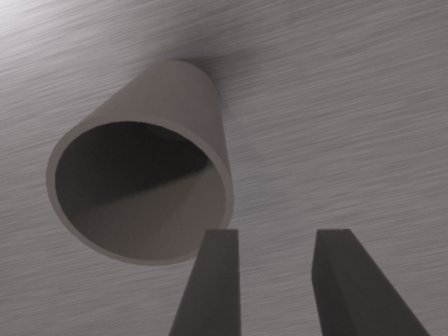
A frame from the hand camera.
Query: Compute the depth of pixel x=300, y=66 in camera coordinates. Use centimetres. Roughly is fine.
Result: Around 20 cm
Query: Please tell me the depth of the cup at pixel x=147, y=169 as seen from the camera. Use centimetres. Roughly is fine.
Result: Around 20 cm
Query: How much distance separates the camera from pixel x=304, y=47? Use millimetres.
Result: Around 198 mm
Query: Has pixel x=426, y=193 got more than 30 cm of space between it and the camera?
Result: No
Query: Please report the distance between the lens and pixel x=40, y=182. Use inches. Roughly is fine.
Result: Around 10 in
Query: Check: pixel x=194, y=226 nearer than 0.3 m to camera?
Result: Yes
